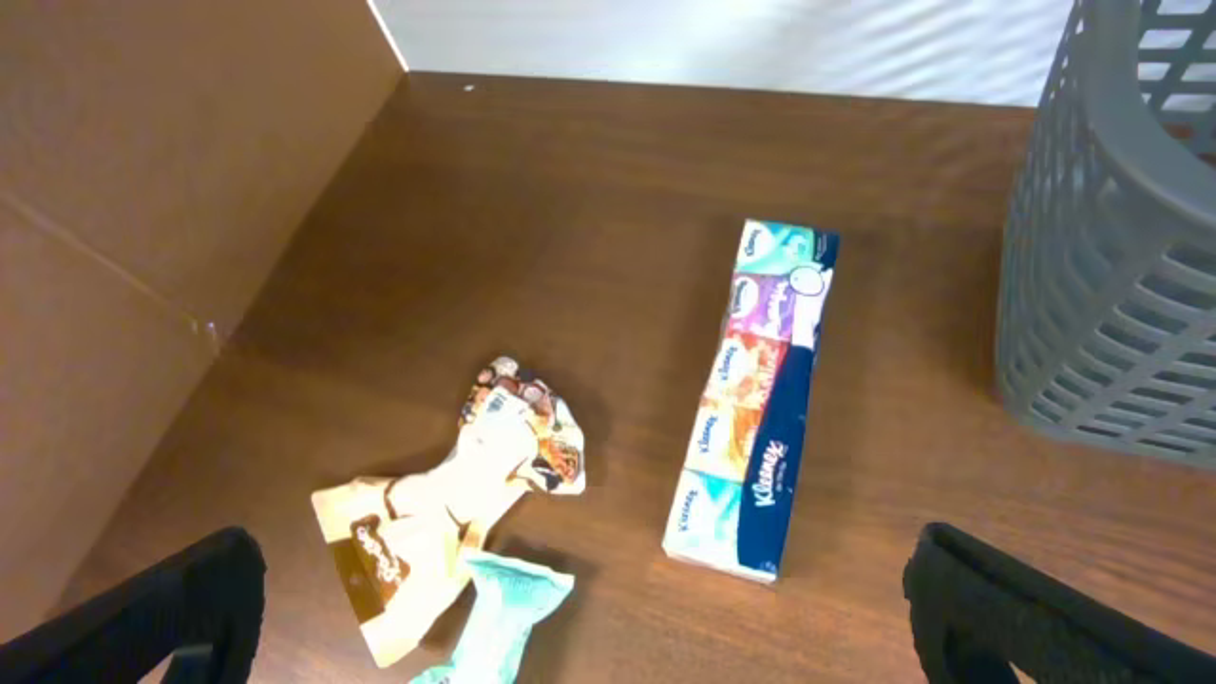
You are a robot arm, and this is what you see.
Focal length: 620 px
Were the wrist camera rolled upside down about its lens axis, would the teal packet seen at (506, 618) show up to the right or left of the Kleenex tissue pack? Right.
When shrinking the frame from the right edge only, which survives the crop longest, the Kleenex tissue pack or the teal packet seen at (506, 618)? The teal packet.
